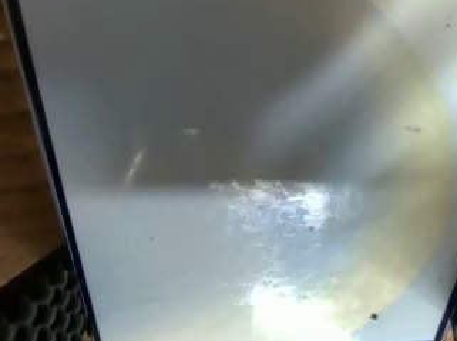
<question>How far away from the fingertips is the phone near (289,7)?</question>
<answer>5.7 centimeters in a straight line.</answer>
